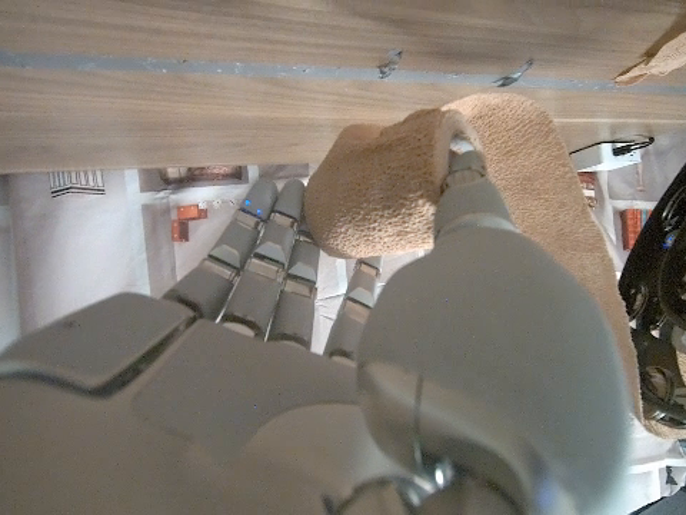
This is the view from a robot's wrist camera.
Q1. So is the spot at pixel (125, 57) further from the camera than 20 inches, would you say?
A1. no

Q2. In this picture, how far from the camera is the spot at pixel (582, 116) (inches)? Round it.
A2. roughly 22 inches

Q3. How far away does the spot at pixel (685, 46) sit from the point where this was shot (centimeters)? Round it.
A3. roughly 38 centimeters

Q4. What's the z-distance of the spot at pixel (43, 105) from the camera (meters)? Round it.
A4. roughly 0.29 meters

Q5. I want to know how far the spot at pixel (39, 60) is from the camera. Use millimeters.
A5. roughly 236 millimeters

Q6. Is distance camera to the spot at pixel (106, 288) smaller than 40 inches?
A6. yes

